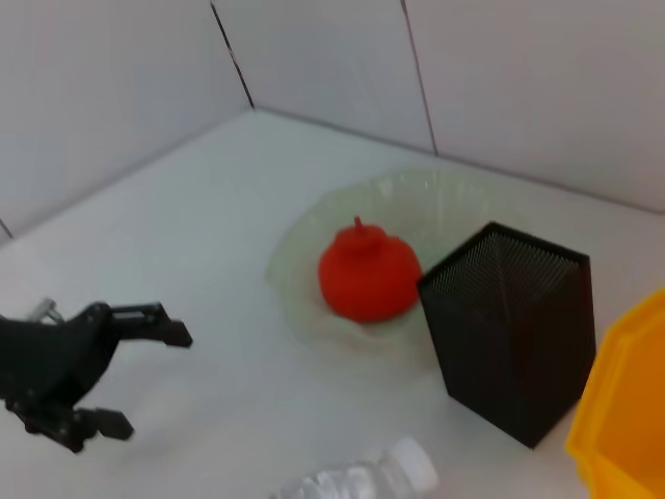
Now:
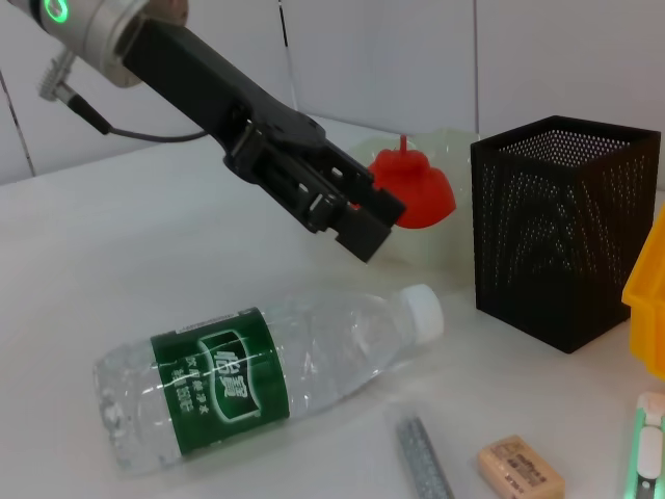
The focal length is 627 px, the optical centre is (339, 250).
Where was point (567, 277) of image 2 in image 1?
[519, 398]
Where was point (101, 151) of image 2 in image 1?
[70, 196]
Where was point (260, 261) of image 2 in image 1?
[246, 346]
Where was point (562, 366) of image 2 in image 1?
[527, 465]
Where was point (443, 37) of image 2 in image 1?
[382, 50]
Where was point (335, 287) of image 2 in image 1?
[319, 377]
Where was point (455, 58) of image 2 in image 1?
[398, 71]
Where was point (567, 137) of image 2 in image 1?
[506, 241]
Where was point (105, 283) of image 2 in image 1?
[110, 393]
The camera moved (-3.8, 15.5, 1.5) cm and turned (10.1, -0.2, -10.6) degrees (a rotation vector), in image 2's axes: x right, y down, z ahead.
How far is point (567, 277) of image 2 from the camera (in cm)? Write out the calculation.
Match in image 1: (519, 398)
Lens distortion: small
Without the rotation = (519, 398) rotated by (-10.1, 0.2, 10.6) degrees = (490, 555)
Shift in y = 555 - 277 = 278 px
Pixels from centre = 555 - 250 = 305 px
Depth = (focal length × move down - pixels from centre × move ahead) / shift = (627 × 15.5 - 305 × 1.5) / 278 = (9718.5 - 457.5) / 278 = 9261 / 278 = 33.3 cm
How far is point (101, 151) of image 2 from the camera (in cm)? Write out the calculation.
Match in image 1: (70, 196)
Lens distortion: small
Without the rotation = (70, 196) rotated by (-10.1, 0.2, 10.6) degrees = (79, 258)
Shift in y = 258 - 151 = 107 px
Pixels from centre = 258 - 250 = 8 px
Depth = (focal length × move down - pixels from centre × move ahead) / shift = (627 × 15.5 - 8 × 1.5) / 107 = (9718.5 - 12) / 107 = 9706.5 / 107 = 90.7 cm
